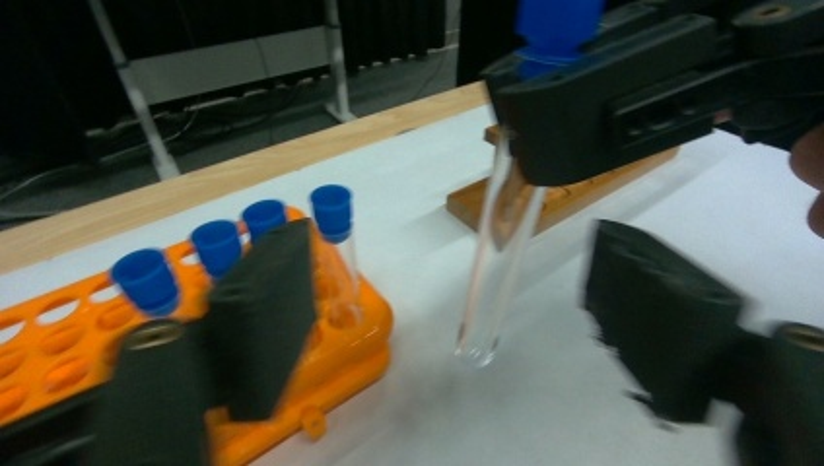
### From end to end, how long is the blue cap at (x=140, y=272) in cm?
2.2

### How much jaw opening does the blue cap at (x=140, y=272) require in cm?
1.5

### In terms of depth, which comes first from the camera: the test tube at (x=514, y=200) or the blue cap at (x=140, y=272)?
test tube

